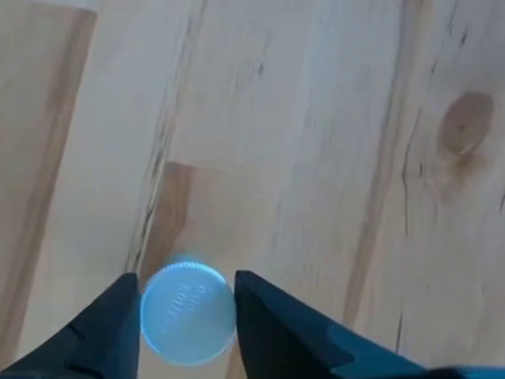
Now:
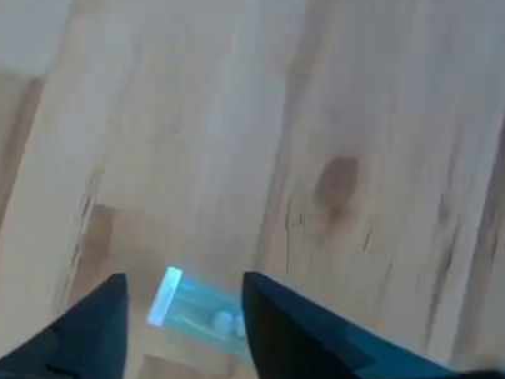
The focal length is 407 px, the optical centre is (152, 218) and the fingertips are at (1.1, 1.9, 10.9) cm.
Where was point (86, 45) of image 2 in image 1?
out of view
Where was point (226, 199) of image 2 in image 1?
[328, 149]
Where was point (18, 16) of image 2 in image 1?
out of view
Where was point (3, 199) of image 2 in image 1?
[53, 161]
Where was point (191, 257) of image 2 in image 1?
[287, 220]
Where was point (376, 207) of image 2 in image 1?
out of view
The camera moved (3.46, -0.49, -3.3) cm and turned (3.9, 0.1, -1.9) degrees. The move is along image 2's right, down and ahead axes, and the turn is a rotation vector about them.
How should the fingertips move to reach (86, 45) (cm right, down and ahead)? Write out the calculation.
Same point in image 1: out of view, so can't triangulate
Estimated depth ≈ 21.0 cm
Right of the camera = (x − centre x) × depth / focal length = (86 − 152) × 21.0 / 407 = -3.4 cm
Down from the camera = (y − centre y) × depth / focal length = (45 − 218) × 21.0 / 407 = -8.9 cm
From the fingertips = (right, down, depth) − fingertips = (-3.4, -8.9, 21.0) − (1.1, 1.9, 10.9) = (-4.5, -10.8, 10.1) cm
Would closing now pinch that exact spot? no
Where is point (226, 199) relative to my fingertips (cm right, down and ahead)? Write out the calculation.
Same point in image 1: (328, 149)
Lens distortion: small
Corrected for the turn = (328, 149) rotated by (-3.9, -0.1, 1.9) degrees = (327, 183)
Shift in x = 327 − 226 = 101 px
Pixels from centre = 327 − 152 = 175 px
Depth = (focal length × move right − pixels from centre × move ahead) / shift = (407 × 3.46 − 175 × (-3.3)) / 101 = (1408.22 − (-577.5)) / 101 = 1985.72 / 101 = 19.7 cm
Right of the camera = (x − centre x) × depth / focal length = (226 − 152) × 19.7 / 407 = 3.6 cm
Down from the camera = (y − centre y) × depth / focal length = (199 − 218) × 19.7 / 407 = -0.9 cm
From the fingertips = (right, down, depth) − fingertips = (3.6, -0.9, 19.7) − (1.1, 1.9, 10.9) = (2.5, -2.8, 8.8) cm
Would closing now pinch that exact spot? no
